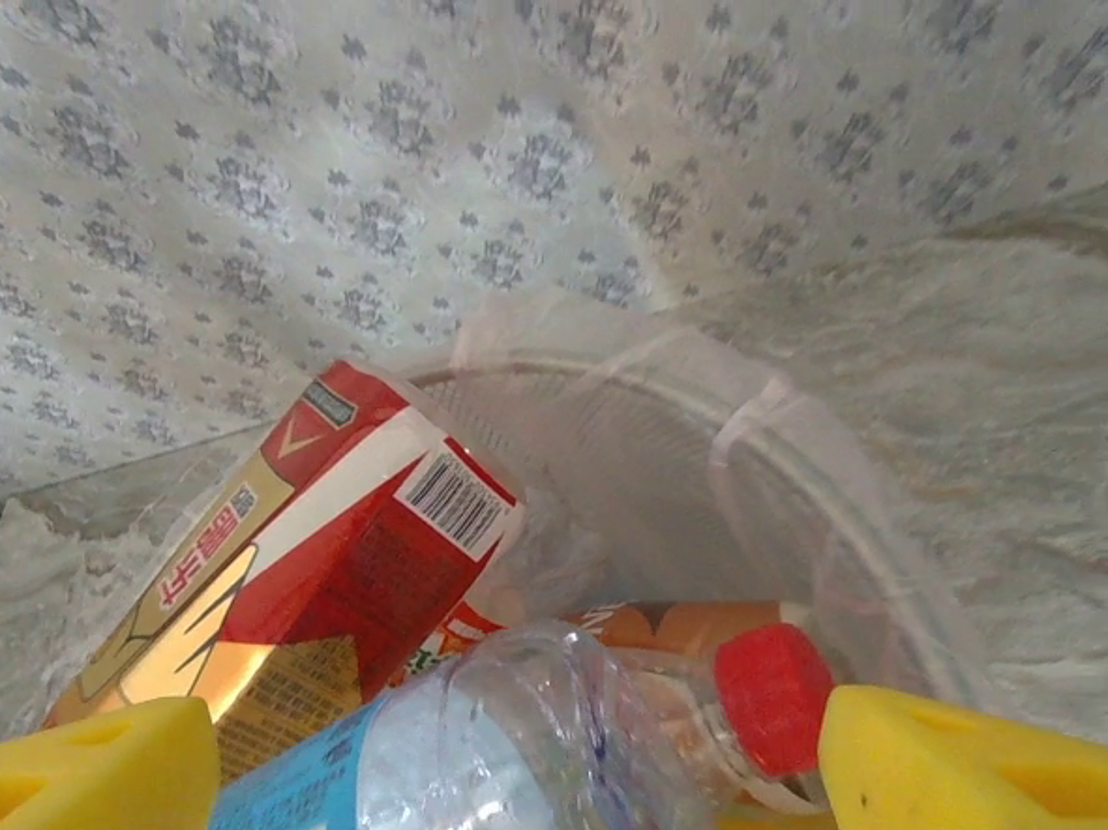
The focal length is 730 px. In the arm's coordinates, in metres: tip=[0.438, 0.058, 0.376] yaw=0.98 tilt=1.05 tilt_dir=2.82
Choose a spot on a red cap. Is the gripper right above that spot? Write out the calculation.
Red cap: at (775, 699)
Going straight down, the gripper lands at: (619, 768)
Offset right in the picture ≈ 0.023 m
Offset up in the picture ≈ 0.018 m
Picture right, in the arm's axes = (cos(yaw), sin(yaw)) = (cos(0.98), sin(0.98)) = (0.557, 0.830)
Picture up, in the arm's axes = (-sin(yaw), cos(yaw)) = (-0.830, 0.557)
Move = offset right × picture right + offset up × picture up = 0.023 × (0.557, 0.830) + 0.018 × (-0.830, 0.557) = (-0.002, 0.029) m
New position = tip + move = (0.438, 0.058) + (-0.002, 0.029) = (0.436, 0.087) m
Length of the move = √((-0.002)² + 0.029²) = 0.029 m
Lined up (within 0.02 m)? 0.029 ≥ 0.02, so no
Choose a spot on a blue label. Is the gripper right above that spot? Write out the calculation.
Blue label: at (306, 795)
Going straight down, the gripper lands at: (619, 768)
Offset right in the picture ≈ -0.048 m
Offset up in the picture ≈ -0.004 m
Picture right, in the arm's axes = (cos(yaw), sin(yaw)) = (cos(0.98), sin(0.98)) = (0.557, 0.830)
Picture up, in the arm's axes = (-sin(yaw), cos(yaw)) = (-0.830, 0.557)
Move = offset right × picture right + offset up × picture up = -0.048 × (0.557, 0.830) + (-0.004) × (-0.830, 0.557) = (-0.023, -0.042) m
New position = tip + move = (0.438, 0.058) + (-0.023, -0.042) = (0.415, 0.016) m
Length of the move = √((-0.023)² + (-0.042)²) = 0.048 m
Lined up (within 0.02 m)? 0.048 ≥ 0.02, so no
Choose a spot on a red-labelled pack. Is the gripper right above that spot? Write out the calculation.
Red-labelled pack: at (349, 534)
Going straight down, the gripper lands at: (619, 768)
Offset right in the picture ≈ -0.067 m
Offset up in the picture ≈ 0.060 m
Picture right, in the arm's axes = (cos(yaw), sin(yaw)) = (cos(0.98), sin(0.98)) = (0.557, 0.830)
Picture up, in the arm's axes = (-sin(yaw), cos(yaw)) = (-0.830, 0.557)
Move = offset right × picture right + offset up × picture up = -0.067 × (0.557, 0.830) + 0.060 × (-0.830, 0.557) = (-0.087, -0.022) m
New position = tip + move = (0.438, 0.058) + (-0.087, -0.022) = (0.351, 0.036) m
Length of the move = √((-0.087)² + (-0.022)²) = 0.090 m
Lined up (within 0.02 m)? 0.090 ≥ 0.02, so no
